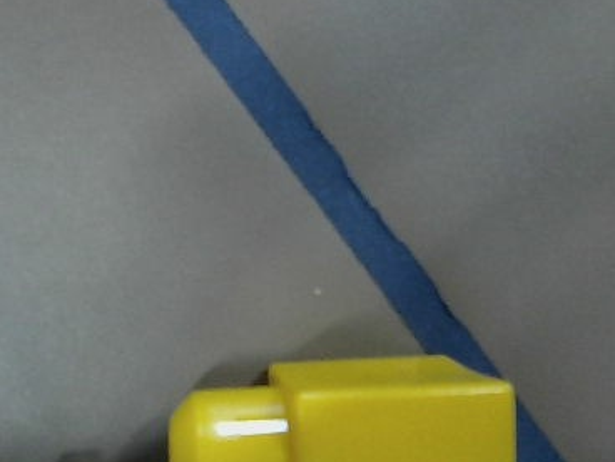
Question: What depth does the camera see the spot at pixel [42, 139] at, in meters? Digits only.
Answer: 0.147

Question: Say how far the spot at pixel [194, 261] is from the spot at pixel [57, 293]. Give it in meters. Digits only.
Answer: 0.027

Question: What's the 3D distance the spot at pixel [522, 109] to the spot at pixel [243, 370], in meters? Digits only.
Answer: 0.081

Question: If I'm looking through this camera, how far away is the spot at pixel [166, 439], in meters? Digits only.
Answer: 0.153

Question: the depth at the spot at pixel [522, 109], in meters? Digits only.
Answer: 0.170

